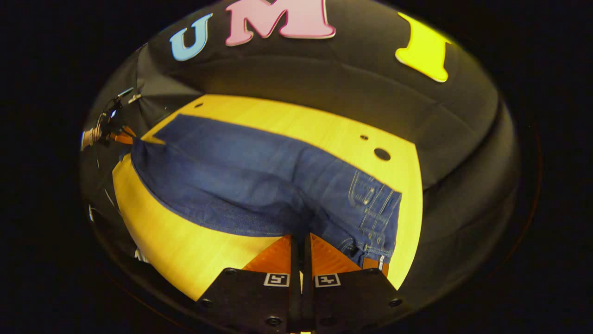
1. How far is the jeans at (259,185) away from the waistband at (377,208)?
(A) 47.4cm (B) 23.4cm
B
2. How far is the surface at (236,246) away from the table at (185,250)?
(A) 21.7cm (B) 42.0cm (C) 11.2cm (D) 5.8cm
C
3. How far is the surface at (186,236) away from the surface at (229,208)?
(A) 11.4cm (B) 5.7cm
A
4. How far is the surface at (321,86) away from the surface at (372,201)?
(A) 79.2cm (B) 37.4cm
B
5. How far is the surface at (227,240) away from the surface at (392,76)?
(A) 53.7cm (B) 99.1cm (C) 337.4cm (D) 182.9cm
A
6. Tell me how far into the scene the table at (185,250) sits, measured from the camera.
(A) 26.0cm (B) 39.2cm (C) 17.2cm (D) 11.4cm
C
